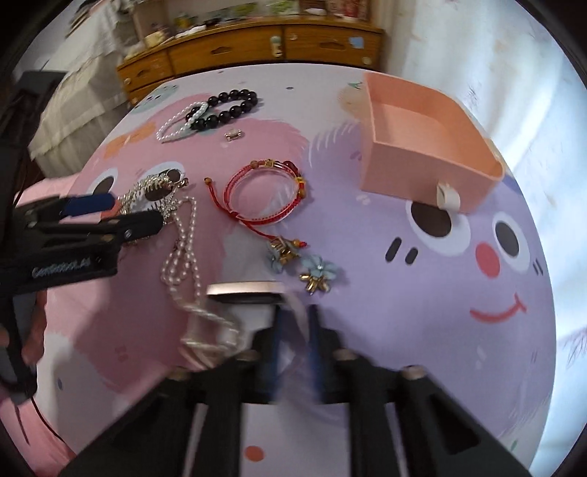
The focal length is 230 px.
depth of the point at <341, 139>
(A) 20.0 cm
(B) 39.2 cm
A

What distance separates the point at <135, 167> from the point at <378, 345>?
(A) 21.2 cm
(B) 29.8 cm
B

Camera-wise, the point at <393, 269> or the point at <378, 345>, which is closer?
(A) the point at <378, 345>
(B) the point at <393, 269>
A

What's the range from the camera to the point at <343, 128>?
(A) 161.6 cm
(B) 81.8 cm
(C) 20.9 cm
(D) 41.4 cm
C

